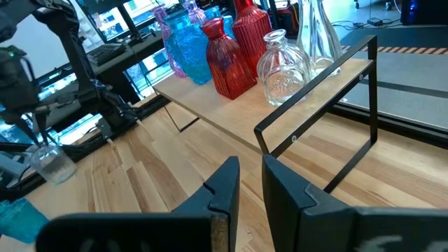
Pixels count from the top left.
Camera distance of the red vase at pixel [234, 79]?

33.9 centimeters.

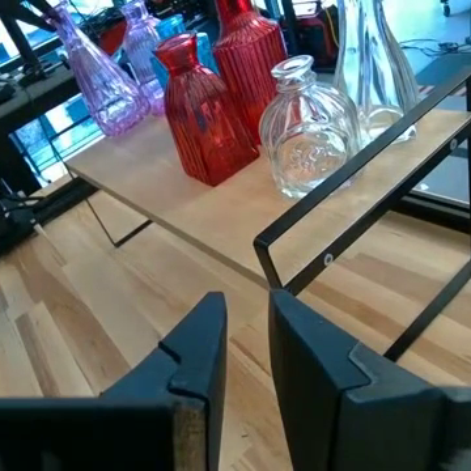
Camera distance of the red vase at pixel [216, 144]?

33.8 centimeters.

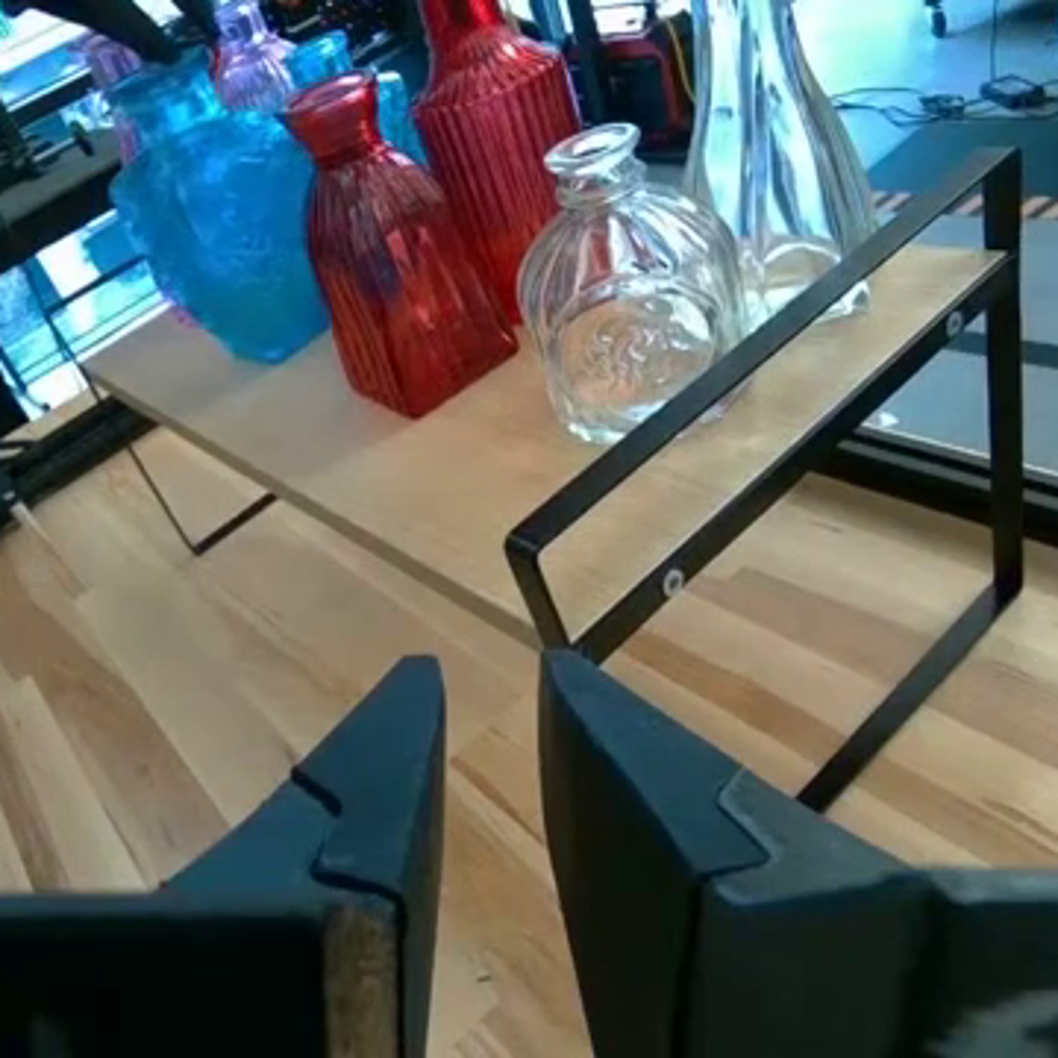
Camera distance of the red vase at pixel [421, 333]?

33.9 centimeters.

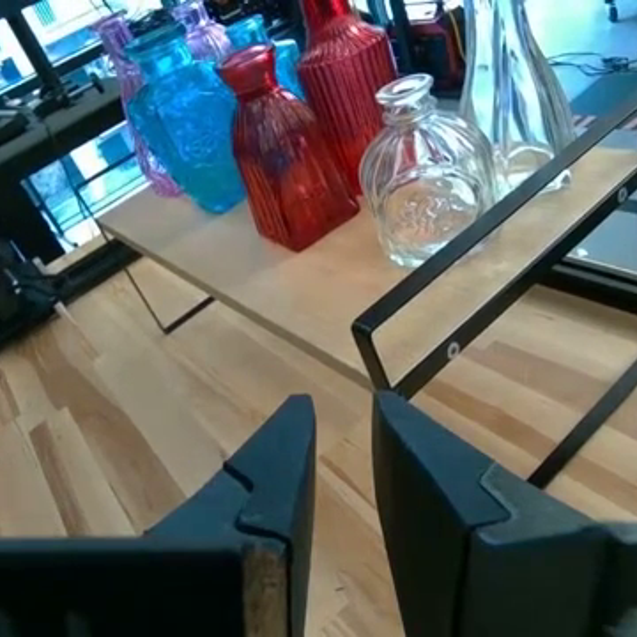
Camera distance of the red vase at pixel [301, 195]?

33.8 centimeters.

